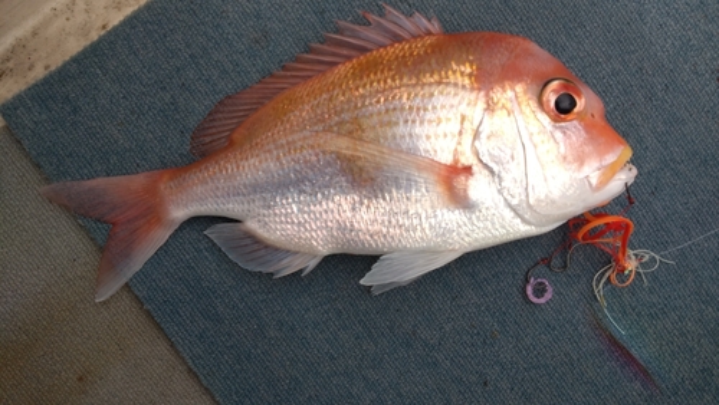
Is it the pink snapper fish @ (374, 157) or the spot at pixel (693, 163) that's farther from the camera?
spot at pixel (693, 163)
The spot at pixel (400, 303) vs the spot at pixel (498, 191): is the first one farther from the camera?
Yes.
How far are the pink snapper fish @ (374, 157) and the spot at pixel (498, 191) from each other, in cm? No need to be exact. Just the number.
8
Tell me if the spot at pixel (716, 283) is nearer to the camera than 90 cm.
Yes.
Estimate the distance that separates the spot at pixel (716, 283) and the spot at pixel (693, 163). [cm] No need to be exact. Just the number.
9
